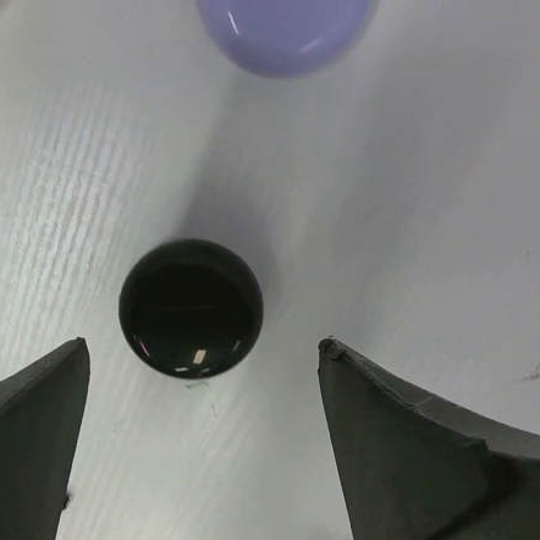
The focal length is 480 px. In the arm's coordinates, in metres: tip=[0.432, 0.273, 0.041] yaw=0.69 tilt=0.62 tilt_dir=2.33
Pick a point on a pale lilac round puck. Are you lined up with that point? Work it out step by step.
Pale lilac round puck: at (275, 37)
Going straight down, the gripper lands at: (204, 341)
Offset right in the picture ≈ 0.020 m
Offset up in the picture ≈ 0.090 m
Picture right, in the arm's axes = (cos(yaw), sin(yaw)) = (cos(0.69), sin(0.69)) = (0.771, 0.637)
Picture up, in the arm's axes = (-sin(yaw), cos(yaw)) = (-0.637, 0.771)
Move = offset right × picture right + offset up × picture up = 0.020 × (0.771, 0.637) + 0.090 × (-0.637, 0.771) = (-0.042, 0.082) m
Target = tip + move = (0.432, 0.273) + (-0.042, 0.082) = (0.390, 0.355) m
Length of the move = √((-0.042)² + 0.082²) = 0.092 m
Lined up (within 0.02 m)? 0.092 ≥ 0.02, so no
